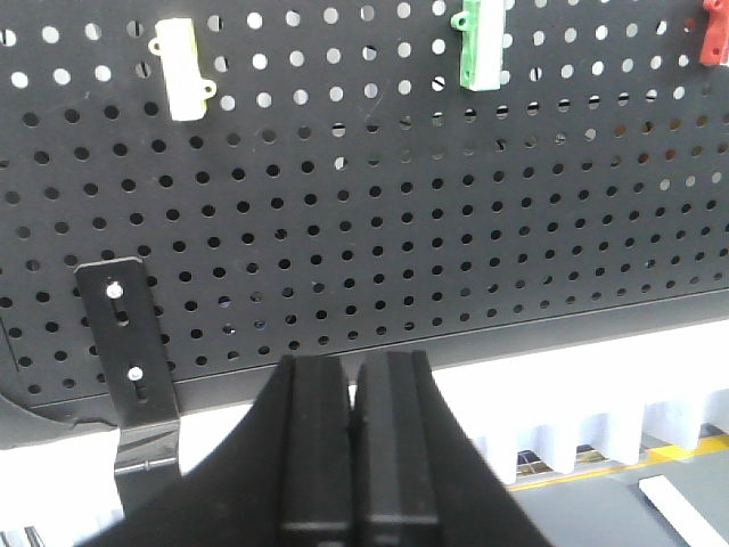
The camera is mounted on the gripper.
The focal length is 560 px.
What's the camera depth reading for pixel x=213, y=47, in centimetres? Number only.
23.7
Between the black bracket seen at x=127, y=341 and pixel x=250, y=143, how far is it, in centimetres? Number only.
11.3
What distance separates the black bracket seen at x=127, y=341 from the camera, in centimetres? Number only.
27.2
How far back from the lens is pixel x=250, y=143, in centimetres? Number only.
25.5
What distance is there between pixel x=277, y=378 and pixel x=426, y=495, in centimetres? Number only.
3.8
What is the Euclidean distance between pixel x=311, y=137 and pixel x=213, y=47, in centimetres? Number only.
5.7
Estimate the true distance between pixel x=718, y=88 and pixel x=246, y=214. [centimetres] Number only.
25.4
